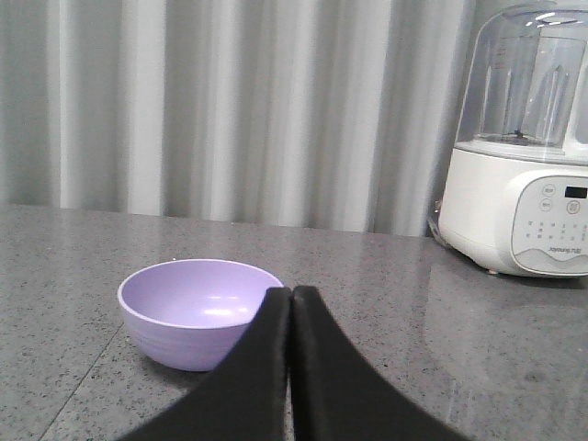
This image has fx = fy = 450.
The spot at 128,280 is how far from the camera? About 0.383 meters.
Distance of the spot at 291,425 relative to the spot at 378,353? About 0.134 meters.
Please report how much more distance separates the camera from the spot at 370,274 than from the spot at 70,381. About 0.268 meters.
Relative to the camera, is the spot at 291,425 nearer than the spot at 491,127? Yes.
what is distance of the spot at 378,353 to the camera About 0.416 meters.
